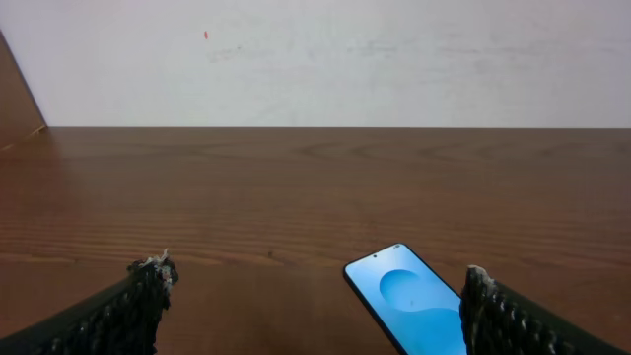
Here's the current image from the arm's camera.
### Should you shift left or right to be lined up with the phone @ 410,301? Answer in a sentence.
With the gripper as reference, the phone @ 410,301 sits to the right.

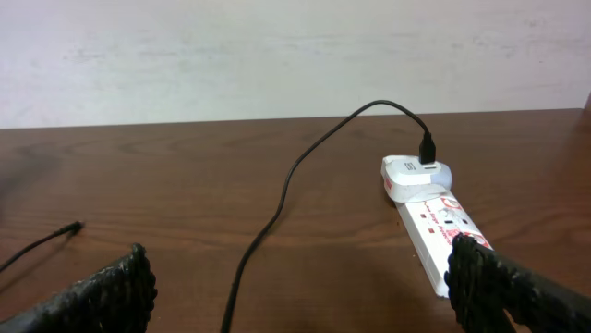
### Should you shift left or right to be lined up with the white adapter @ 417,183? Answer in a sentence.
With the gripper as reference, the white adapter @ 417,183 sits to the right.

